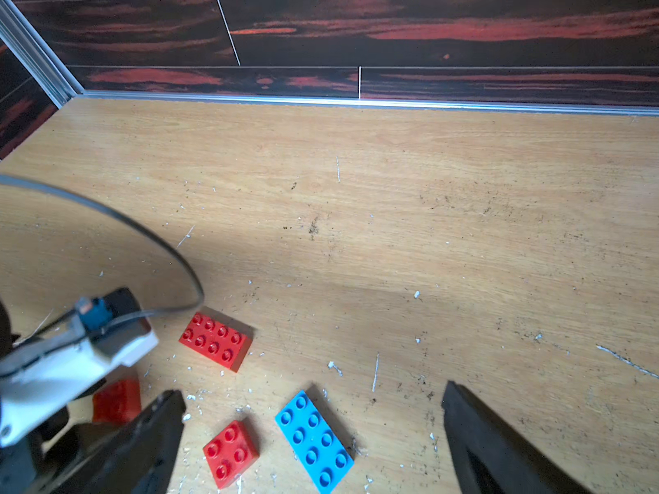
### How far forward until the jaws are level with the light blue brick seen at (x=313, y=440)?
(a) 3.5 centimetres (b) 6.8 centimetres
(b)

